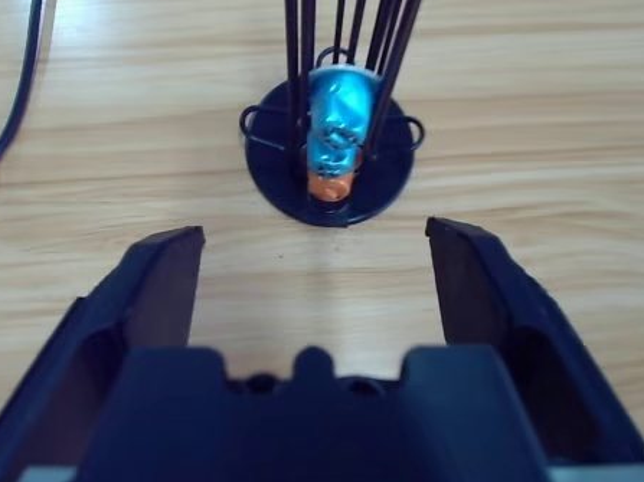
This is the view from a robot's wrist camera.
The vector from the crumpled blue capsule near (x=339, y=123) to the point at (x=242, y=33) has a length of 0.17 meters.
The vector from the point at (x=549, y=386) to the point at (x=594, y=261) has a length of 0.25 meters.
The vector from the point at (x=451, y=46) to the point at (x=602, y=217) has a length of 0.16 meters.
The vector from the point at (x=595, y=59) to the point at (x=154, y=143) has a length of 0.32 meters.
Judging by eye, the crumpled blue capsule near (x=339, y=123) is 0.18 meters from the camera.
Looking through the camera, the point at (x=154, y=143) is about 0.28 meters away.
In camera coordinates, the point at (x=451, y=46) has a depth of 0.31 meters.
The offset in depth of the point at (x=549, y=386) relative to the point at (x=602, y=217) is -0.22 meters.
